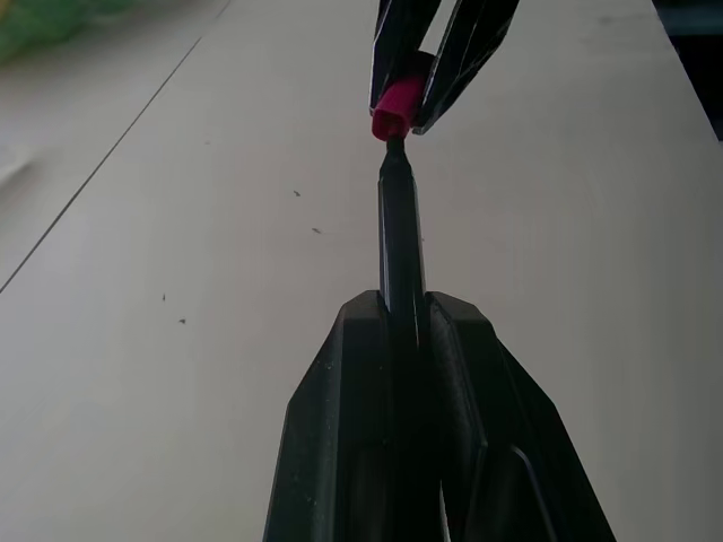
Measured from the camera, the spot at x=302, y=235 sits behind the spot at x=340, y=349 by 154 millimetres.
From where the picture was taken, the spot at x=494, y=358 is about 67 millimetres away.
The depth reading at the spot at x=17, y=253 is 254 millimetres.
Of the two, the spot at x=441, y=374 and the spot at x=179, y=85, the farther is the spot at x=179, y=85.
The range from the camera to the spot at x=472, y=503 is 60 millimetres.
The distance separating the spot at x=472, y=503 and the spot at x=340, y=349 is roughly 29 millimetres.
